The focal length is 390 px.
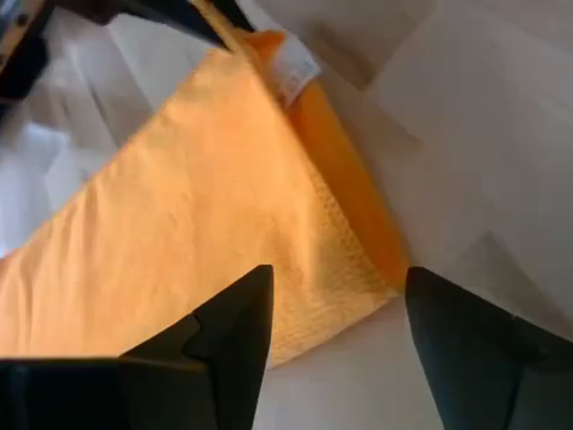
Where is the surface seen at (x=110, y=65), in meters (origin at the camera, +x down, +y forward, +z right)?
(-0.114, 0.303, -0.134)

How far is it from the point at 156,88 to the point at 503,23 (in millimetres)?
200

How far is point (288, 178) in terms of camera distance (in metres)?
0.151

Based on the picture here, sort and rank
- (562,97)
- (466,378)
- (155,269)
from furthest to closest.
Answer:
(155,269) → (562,97) → (466,378)

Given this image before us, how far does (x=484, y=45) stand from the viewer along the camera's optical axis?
11.8cm

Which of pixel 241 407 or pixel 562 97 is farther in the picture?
pixel 562 97

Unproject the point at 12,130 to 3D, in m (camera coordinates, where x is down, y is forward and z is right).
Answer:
(-0.091, 0.437, -0.297)

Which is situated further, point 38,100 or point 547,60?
point 38,100

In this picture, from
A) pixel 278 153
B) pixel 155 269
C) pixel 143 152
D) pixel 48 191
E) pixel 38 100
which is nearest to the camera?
pixel 278 153

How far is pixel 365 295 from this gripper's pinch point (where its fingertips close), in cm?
1.7

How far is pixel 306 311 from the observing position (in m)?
0.134

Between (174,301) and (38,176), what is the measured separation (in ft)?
0.803

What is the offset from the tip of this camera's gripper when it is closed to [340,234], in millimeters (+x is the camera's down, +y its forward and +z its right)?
(-13, 22, 1)

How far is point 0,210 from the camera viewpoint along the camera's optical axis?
0.403 meters

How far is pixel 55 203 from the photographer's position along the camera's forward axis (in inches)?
12.41

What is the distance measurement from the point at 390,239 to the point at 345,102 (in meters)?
0.059

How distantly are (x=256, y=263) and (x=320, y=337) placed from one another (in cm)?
4.1

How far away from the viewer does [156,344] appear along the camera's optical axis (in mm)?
63

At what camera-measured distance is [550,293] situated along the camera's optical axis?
0.309ft

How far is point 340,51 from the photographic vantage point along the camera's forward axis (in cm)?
15.6

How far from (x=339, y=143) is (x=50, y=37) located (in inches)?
16.33

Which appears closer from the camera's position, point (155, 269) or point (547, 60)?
point (547, 60)

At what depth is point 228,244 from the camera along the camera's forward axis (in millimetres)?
169

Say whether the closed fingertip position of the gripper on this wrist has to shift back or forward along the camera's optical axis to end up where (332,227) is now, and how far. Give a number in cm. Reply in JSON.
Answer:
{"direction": "forward", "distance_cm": 2.5}

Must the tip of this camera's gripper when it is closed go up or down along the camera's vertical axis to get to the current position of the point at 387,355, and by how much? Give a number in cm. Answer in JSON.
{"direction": "down", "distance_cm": 2.4}

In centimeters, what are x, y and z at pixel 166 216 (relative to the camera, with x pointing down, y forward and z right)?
(0.1, 20.2, -6.1)

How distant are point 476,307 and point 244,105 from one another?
13.8cm
